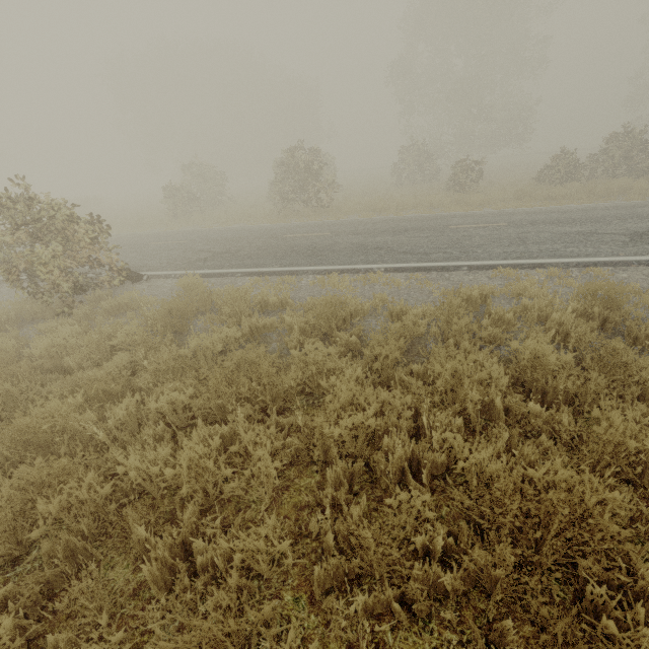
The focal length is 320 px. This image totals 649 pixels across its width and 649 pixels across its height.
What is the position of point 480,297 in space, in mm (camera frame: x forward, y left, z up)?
(5918, -2839, 490)

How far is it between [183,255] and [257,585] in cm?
1055

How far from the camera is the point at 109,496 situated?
2910 millimetres

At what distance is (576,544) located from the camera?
7.48 feet

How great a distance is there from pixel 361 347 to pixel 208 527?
10.7 ft

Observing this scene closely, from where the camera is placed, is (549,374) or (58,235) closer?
(549,374)

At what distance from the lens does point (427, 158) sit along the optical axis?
23.6 m

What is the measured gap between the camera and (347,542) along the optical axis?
104 inches

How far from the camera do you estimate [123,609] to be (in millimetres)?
2461

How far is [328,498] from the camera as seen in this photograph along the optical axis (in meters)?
3.03

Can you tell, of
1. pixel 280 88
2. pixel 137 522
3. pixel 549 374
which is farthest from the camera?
pixel 280 88

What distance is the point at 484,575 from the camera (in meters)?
2.28

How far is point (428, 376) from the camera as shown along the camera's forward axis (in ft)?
14.7

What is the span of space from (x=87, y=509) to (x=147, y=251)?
11032 millimetres

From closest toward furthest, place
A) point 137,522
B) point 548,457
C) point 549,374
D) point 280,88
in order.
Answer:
point 137,522 < point 548,457 < point 549,374 < point 280,88

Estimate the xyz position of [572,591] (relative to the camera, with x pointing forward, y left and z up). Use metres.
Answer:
(2.30, -1.76, -1.90)

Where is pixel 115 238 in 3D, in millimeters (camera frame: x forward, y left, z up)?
(15539, 10028, 4103)

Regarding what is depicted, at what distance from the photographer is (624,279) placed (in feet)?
21.3

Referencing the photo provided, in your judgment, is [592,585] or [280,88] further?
[280,88]

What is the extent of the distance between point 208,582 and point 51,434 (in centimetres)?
238

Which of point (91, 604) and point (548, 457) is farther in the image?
point (548, 457)
